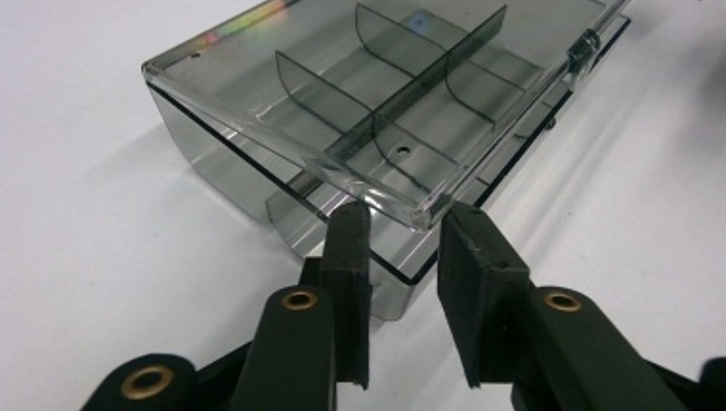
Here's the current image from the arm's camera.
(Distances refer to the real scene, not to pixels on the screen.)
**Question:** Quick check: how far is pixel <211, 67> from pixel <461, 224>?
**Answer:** ~131 mm

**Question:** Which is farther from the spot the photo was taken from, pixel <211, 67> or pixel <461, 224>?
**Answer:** pixel <211, 67>

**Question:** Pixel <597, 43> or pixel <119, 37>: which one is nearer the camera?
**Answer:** pixel <597, 43>

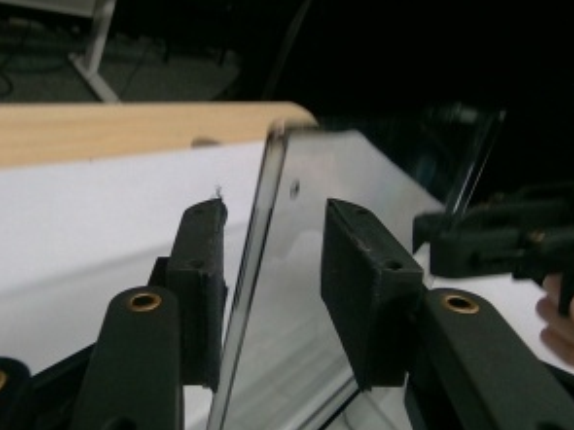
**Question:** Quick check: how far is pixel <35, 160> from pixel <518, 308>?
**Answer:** ~463 mm

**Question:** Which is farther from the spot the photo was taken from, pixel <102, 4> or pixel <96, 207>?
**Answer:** pixel <102, 4>

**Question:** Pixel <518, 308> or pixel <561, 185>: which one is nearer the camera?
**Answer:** pixel <561, 185>

